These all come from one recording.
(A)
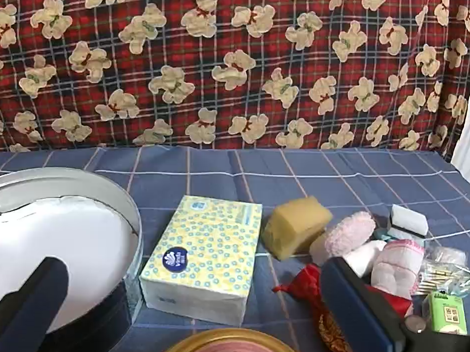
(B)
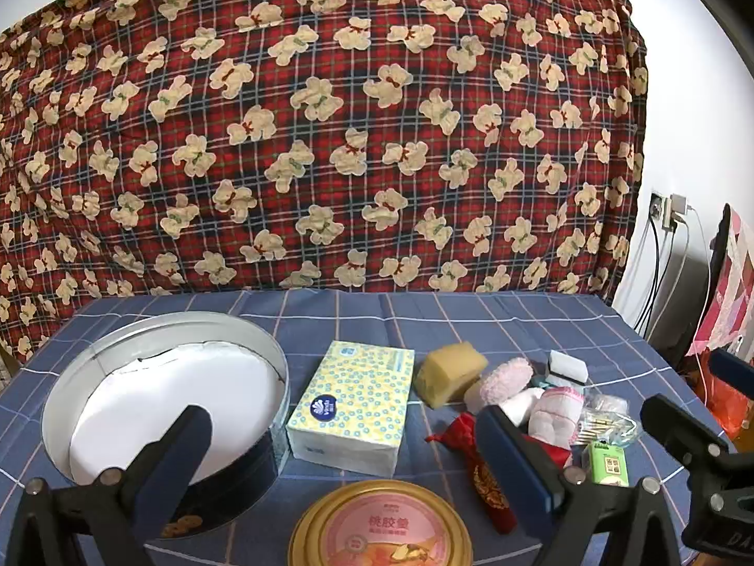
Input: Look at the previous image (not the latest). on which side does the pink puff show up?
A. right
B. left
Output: A. right
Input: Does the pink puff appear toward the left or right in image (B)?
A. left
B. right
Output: B. right
